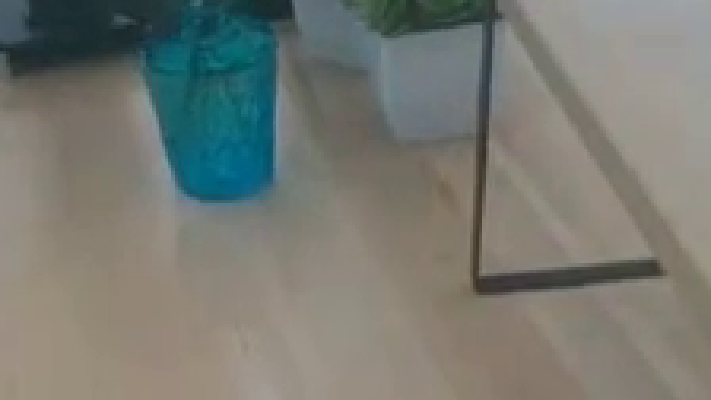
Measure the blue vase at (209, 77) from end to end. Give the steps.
Physical size ≈ 9.6 cm
Edges: (209, 7), (209, 198)
Size in the image = 198 - 7 = 191 px
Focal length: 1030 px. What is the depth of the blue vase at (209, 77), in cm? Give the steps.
Distance = focal length × physical size / size in the image = 1030 × 9.6 / 191 = 51.8 cm
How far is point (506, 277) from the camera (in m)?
0.468
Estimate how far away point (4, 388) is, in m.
0.436
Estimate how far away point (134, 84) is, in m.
0.661
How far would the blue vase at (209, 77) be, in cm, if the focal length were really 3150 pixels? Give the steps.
Distance = focal length × physical size / size in the image = 3150 × 9.6 / 191 = 158.3 cm
